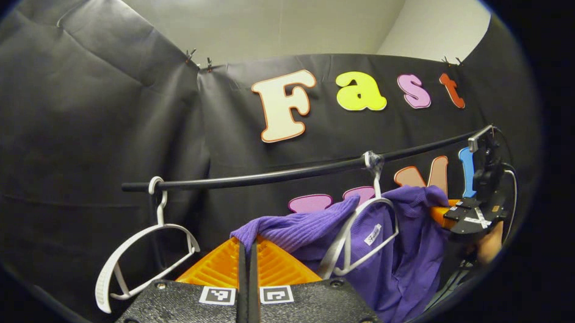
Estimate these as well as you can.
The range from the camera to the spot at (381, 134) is 68.6 centimeters.
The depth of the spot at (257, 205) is 62.4 centimeters.
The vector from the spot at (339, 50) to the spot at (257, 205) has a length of 207.6 centimeters.
